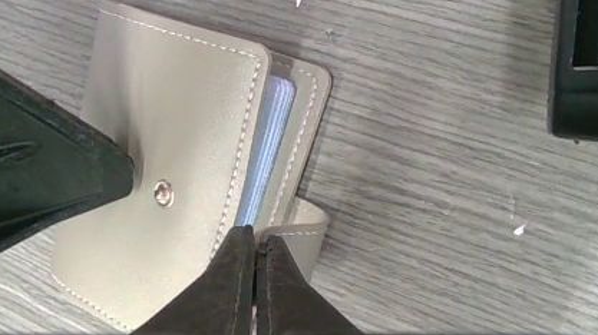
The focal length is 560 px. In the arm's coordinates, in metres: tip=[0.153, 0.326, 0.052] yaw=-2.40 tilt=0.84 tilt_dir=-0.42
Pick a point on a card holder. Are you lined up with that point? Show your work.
Card holder: pixel (172, 88)
Where the gripper would land, going straight down: (299, 224)
Error right in the image ≈ -0.035 m
Error up in the image ≈ 0.043 m
Image right, in the arm's axes = (cos(yaw), sin(yaw)) = (cos(-2.40), sin(-2.40)) = (-0.737, -0.675)
Image up, in the arm's axes = (-sin(yaw), cos(yaw)) = (0.675, -0.737)
Move = error right × image right + error up × image up = -0.035 × (-0.737, -0.675) + 0.043 × (0.675, -0.737) = (0.055, -0.008) m
Target = tip + move = (0.153, 0.326) + (0.055, -0.008) = (0.208, 0.318) m
Distance to move = √(0.055² + (-0.008)²) = 0.056 m
Lined up (within 0.02 m)? 0.056 ≥ 0.02, so no
